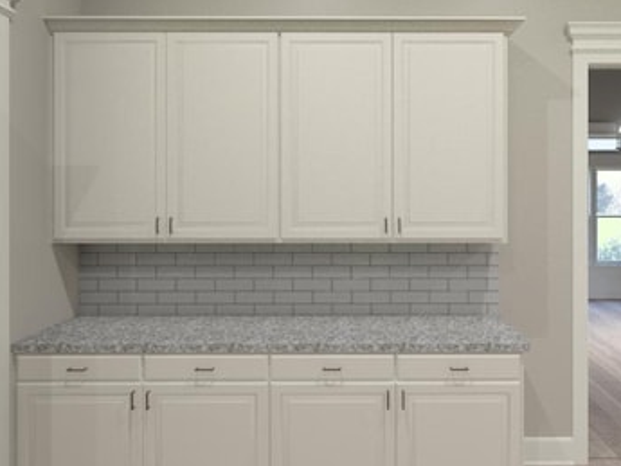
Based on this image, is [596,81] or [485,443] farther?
[596,81]

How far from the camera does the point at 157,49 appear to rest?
10.4ft

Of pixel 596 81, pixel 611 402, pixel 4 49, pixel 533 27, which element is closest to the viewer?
pixel 4 49

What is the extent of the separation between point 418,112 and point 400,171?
294 millimetres

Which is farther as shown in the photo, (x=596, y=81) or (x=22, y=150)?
(x=596, y=81)

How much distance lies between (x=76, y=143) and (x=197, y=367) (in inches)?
47.5

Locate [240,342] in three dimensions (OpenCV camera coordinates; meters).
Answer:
(-0.30, 0.47, 2.97)

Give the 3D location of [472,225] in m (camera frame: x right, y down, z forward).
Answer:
(0.77, -0.04, 3.10)

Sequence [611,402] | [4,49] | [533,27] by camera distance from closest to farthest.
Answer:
[4,49] < [533,27] < [611,402]

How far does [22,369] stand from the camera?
118 inches

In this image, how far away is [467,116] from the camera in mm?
3061

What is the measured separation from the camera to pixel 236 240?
319 cm

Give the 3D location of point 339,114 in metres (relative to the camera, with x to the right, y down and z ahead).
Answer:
(0.14, -0.57, 3.12)

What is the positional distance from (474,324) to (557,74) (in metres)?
1.39

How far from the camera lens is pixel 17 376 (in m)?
3.02

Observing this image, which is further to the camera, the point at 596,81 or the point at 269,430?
the point at 596,81

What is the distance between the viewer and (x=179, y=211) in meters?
3.21

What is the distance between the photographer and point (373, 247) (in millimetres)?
3465

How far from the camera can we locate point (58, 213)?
128 inches

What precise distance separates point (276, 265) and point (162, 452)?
103cm

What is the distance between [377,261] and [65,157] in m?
1.60

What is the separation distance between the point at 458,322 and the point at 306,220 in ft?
2.97

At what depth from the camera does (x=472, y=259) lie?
3.43 m
